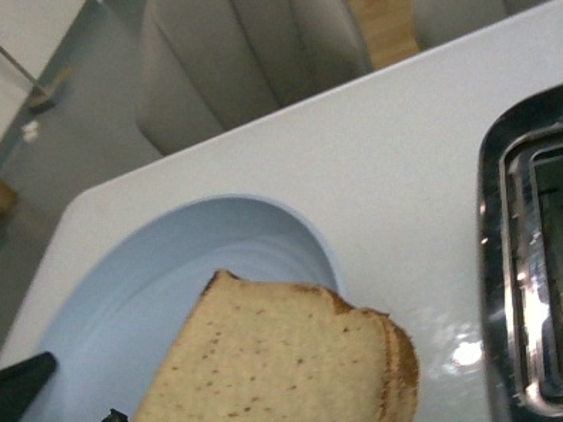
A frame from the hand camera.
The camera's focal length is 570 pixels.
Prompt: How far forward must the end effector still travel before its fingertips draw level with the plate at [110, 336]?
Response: approximately 7.3 inches

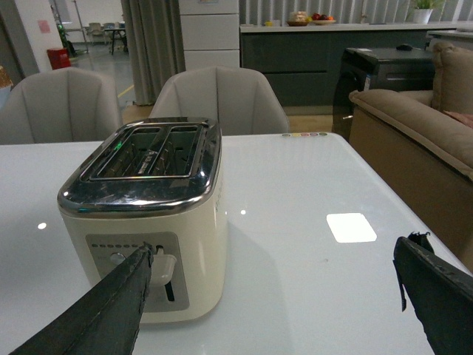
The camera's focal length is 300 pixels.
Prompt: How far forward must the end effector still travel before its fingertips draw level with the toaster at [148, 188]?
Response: approximately 6.2 inches

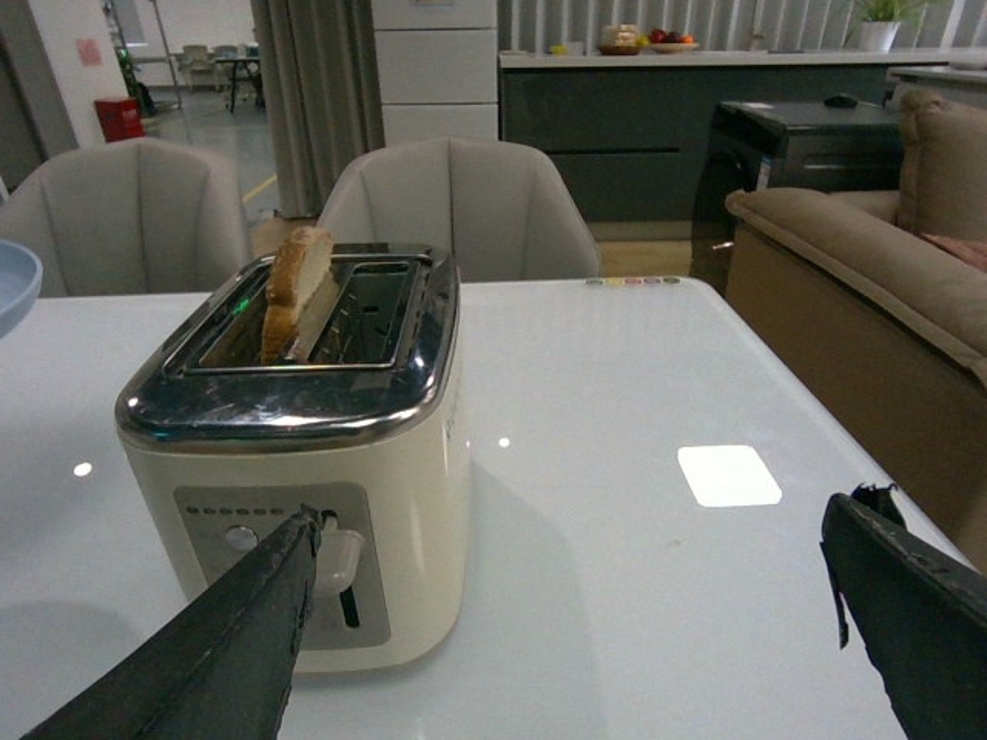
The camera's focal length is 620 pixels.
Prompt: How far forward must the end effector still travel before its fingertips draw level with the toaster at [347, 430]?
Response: approximately 5.3 inches

